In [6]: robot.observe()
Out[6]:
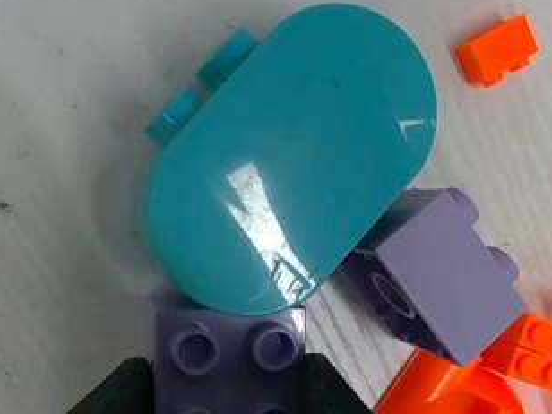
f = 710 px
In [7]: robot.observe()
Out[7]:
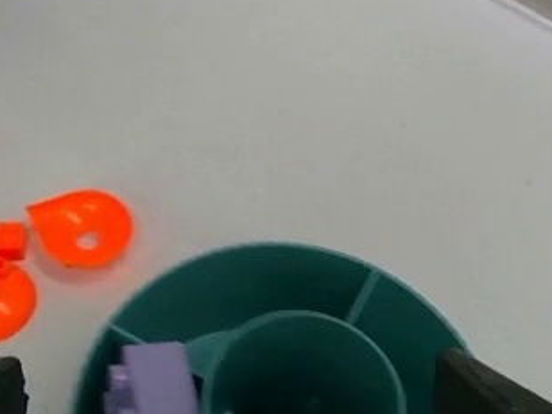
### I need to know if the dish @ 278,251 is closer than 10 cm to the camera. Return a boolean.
false

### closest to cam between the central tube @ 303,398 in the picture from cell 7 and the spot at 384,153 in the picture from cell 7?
central tube @ 303,398 in the picture from cell 7

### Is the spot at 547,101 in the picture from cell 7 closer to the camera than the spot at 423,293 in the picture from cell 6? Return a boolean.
false

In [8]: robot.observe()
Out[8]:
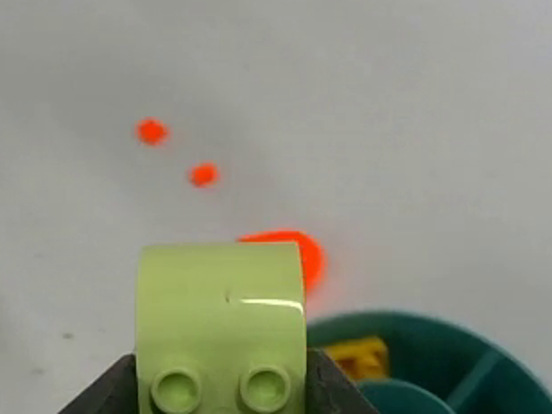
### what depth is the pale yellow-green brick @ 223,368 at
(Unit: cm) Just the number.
12.8

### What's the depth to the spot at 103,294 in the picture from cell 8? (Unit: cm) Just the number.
43.6

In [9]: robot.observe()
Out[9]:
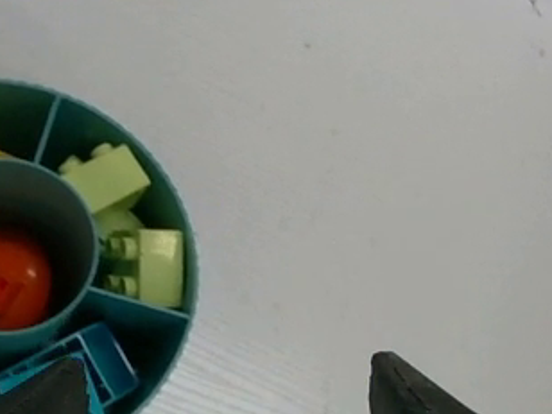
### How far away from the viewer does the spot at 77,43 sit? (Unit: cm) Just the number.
40.2

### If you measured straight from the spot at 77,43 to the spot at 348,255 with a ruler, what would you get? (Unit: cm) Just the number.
19.6

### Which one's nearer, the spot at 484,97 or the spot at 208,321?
spot at 208,321

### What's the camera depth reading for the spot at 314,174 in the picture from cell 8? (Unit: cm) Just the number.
48.0

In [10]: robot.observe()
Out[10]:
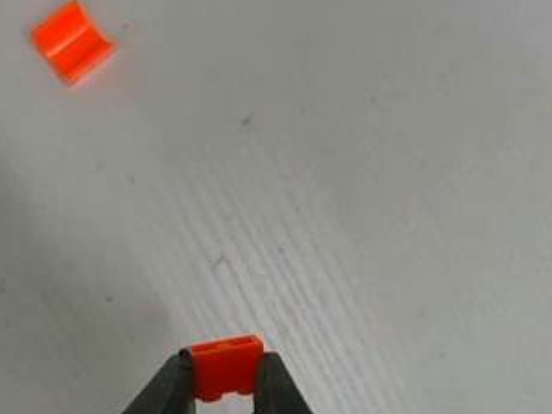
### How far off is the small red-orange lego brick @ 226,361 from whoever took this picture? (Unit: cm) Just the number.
15.3

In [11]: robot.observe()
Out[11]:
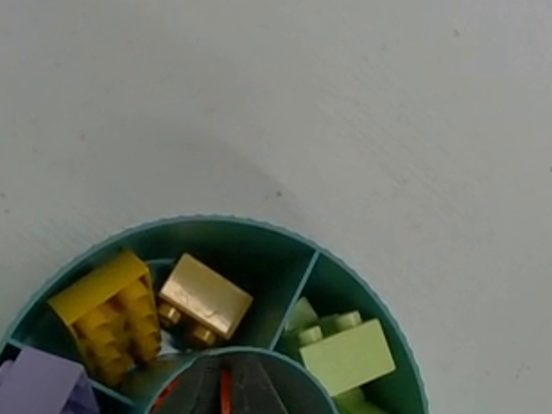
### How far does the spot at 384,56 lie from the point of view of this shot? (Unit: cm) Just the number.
38.4

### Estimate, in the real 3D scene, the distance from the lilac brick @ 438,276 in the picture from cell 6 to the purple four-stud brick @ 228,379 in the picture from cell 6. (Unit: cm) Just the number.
4.6

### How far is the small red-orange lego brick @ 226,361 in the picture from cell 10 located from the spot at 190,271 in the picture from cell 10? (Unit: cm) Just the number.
5.6

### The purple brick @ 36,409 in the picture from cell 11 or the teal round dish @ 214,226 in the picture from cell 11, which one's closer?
purple brick

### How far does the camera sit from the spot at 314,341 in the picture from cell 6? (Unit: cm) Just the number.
16.5

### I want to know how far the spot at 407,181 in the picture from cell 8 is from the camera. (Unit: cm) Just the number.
46.5

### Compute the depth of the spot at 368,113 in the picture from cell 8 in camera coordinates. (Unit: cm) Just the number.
51.0

